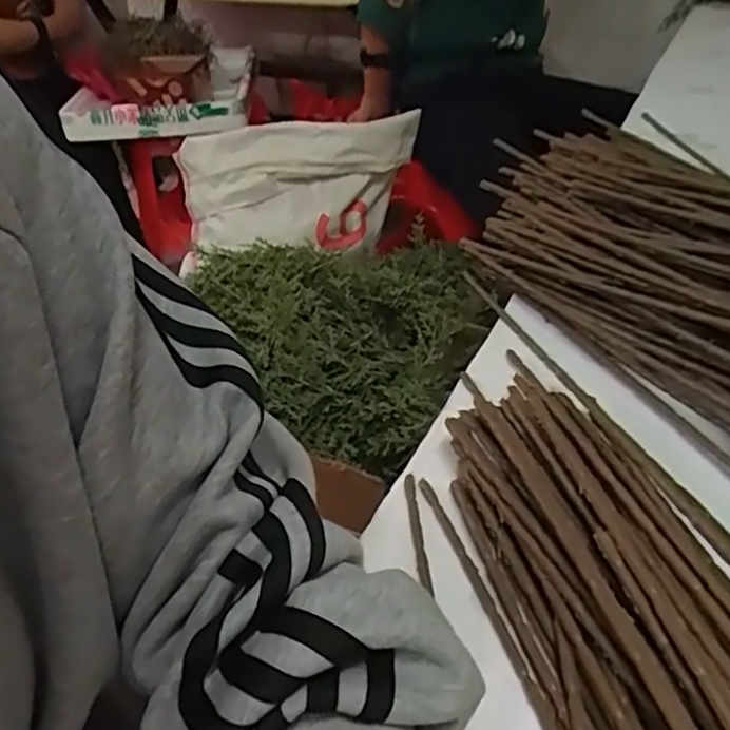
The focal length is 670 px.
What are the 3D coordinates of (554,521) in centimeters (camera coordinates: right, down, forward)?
(9.3, 7.7, 32.9)

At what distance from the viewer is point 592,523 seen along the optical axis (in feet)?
1.06

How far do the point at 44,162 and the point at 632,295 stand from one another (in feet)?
1.20

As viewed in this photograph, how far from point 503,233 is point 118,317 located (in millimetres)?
412

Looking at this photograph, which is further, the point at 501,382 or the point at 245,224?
the point at 245,224

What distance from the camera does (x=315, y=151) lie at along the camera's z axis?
3.705ft

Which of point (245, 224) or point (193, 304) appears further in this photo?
point (245, 224)

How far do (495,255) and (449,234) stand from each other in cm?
90.1

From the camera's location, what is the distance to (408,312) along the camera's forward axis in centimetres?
84.4

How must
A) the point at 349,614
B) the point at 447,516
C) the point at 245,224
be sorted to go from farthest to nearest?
the point at 245,224 > the point at 447,516 > the point at 349,614

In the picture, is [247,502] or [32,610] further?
[247,502]

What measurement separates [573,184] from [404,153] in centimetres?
67.5

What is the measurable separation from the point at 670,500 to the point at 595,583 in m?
0.07

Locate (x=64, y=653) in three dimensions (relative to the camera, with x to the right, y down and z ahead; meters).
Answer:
(-0.109, 0.105, 0.244)

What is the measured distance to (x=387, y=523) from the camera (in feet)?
1.31

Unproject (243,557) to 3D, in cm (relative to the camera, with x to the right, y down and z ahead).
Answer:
(-4.8, 7.6, 26.6)

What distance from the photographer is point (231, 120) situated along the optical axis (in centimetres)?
155.8

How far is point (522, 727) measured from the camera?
299mm

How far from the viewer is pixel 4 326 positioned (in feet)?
0.64

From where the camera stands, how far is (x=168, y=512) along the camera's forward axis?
26.6 cm

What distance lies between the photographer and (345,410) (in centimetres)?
75.9

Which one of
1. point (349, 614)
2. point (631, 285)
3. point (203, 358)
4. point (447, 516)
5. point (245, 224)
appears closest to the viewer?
point (349, 614)

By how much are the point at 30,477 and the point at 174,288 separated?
11.9cm
